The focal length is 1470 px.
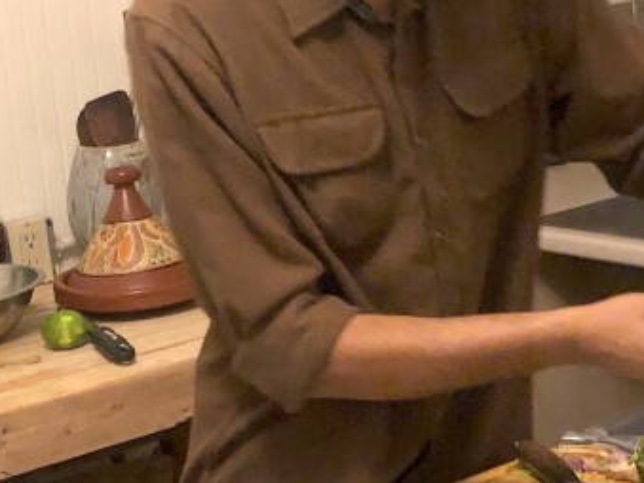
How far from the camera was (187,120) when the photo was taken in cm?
126

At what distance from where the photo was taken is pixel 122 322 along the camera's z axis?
2337 mm

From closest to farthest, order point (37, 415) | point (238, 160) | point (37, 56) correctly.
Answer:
point (238, 160)
point (37, 415)
point (37, 56)

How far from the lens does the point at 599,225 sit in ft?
8.55

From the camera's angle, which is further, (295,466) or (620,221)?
(620,221)

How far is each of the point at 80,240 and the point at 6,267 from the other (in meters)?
0.27

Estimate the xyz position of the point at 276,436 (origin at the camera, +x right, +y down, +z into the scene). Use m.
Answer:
(-0.04, 0.18, 1.34)

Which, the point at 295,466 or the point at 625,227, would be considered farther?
the point at 625,227

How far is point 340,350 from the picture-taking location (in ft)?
3.92

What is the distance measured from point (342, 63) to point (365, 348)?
270mm

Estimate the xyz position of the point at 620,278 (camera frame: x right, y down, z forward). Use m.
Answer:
(0.55, 0.07, 2.73)

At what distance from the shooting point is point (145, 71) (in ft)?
4.20

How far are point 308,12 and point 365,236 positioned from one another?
205mm

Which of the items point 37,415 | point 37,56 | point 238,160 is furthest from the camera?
point 37,56

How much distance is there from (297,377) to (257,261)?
10 cm

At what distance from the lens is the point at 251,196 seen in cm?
125

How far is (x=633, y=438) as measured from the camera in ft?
4.56

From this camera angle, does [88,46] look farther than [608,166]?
Yes

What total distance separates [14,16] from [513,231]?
1.37m

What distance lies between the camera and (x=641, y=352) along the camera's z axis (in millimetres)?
1122

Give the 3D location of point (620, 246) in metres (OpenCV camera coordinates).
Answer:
(0.49, 0.01, 2.47)

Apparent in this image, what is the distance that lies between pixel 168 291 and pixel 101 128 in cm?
39

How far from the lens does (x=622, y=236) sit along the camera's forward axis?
8.17 ft
